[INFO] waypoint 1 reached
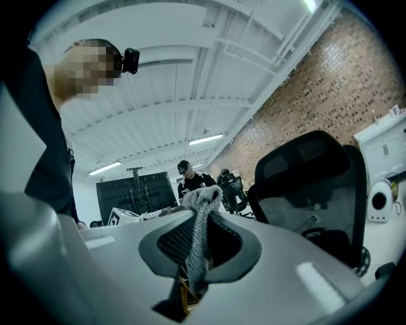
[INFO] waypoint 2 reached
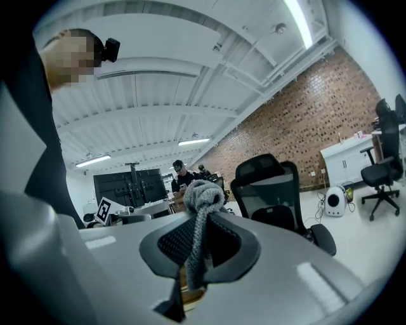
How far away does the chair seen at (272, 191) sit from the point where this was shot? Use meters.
0.58 m
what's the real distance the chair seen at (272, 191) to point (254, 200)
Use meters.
0.15 m
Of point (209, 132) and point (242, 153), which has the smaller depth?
Point (242, 153)
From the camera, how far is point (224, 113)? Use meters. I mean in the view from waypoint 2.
2.68 m
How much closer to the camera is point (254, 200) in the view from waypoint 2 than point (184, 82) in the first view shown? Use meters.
0.75 m
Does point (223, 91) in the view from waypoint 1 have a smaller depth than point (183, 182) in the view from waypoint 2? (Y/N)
N
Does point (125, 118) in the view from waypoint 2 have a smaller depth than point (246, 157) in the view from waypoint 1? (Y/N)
Y
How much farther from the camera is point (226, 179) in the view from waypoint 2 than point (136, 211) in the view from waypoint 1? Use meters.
2.96 m
